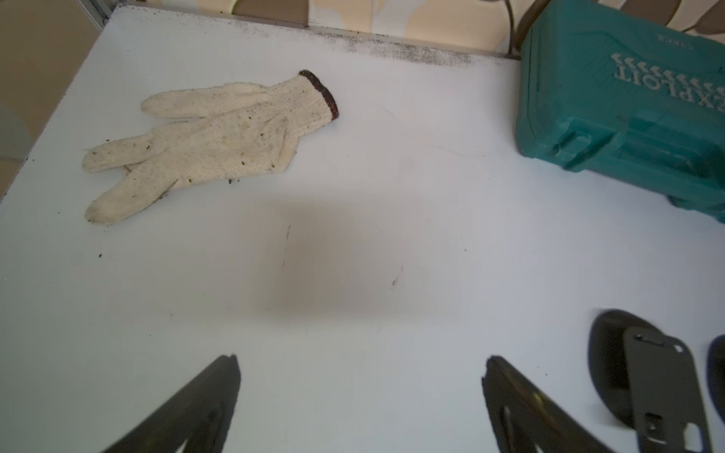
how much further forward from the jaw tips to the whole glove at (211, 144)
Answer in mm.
174mm.
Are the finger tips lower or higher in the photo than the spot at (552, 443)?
Higher.
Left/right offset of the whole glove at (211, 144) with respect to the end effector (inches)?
Left 5.4in.
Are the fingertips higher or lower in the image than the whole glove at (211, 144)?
Lower.
